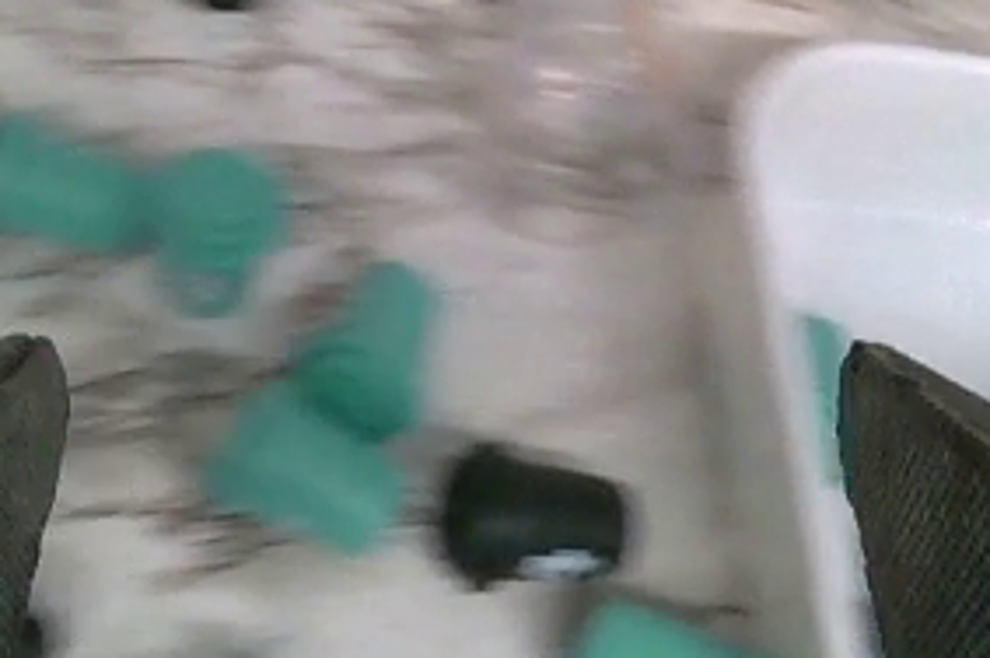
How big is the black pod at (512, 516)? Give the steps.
Actual size ≈ 4.5 cm
Opposite edges: (442, 516), (627, 516)
Size in pixels = 627 − 442 = 185 px
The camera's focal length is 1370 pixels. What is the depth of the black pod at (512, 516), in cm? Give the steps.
Depth = focal length × actual size ÷ size in pixels = 1370 × 4.5 ÷ 185 = 33.3 cm
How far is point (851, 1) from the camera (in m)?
0.504
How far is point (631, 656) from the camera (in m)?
0.316
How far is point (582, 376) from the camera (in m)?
0.385
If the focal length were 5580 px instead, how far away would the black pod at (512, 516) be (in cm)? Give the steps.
Depth = focal length × actual size ÷ size in pixels = 5580 × 4.5 ÷ 185 = 135.7 cm
